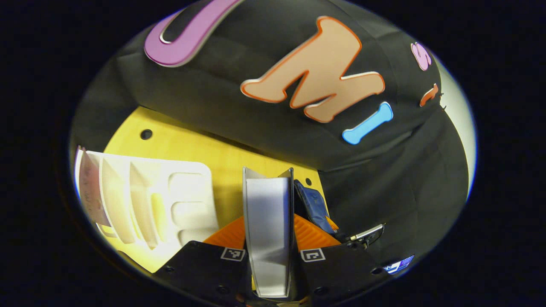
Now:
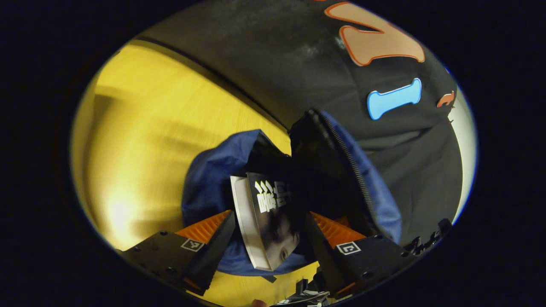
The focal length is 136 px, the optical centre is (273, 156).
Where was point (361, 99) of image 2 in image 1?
[338, 138]
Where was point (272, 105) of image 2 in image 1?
[282, 155]
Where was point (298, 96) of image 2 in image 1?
[295, 149]
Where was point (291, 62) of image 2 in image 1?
[285, 137]
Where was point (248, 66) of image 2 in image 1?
[262, 143]
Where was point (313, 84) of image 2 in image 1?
[301, 142]
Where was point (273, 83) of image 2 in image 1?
[278, 147]
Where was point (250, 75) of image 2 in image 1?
[265, 146]
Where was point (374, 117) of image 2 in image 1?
[354, 142]
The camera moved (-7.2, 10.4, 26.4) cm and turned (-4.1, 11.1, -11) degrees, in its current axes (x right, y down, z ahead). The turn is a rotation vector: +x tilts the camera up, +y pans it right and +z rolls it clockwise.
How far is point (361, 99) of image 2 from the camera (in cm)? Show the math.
Same point in image 1: (338, 138)
Lens distortion: too large to triangulate
Depth: about 30.4 cm
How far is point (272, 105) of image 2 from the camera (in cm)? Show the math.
Same point in image 1: (282, 155)
Lens distortion: too large to triangulate
Depth: about 35.5 cm
